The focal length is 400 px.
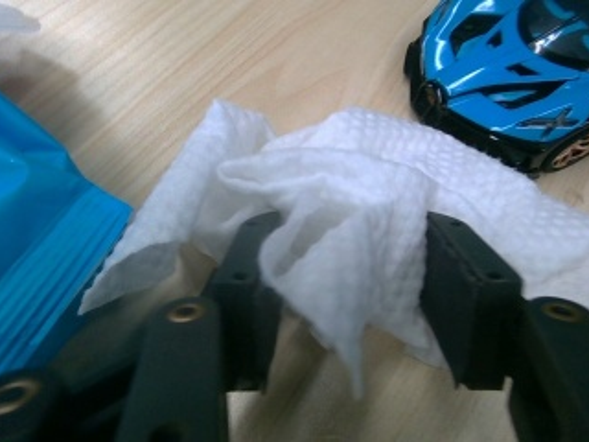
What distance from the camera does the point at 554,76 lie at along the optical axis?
111 mm

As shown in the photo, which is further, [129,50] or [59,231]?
[129,50]

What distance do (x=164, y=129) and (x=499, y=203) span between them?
0.11 meters

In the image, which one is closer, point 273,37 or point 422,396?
point 422,396

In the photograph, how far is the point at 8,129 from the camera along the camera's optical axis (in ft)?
0.31

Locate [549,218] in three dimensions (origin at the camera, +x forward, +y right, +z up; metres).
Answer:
(0.088, 0.058, 0.001)

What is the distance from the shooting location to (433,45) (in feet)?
0.42

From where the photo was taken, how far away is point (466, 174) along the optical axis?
3.77 inches

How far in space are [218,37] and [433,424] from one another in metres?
0.15

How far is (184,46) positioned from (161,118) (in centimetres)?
3.6

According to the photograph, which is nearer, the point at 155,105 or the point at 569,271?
the point at 569,271

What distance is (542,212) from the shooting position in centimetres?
8.9

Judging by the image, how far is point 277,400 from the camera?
99 mm

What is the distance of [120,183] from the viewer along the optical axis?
13.0 centimetres

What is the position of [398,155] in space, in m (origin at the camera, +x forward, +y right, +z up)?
(0.099, 0.026, 0.016)

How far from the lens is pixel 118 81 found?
149 millimetres

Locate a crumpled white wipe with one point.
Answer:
(365, 185)
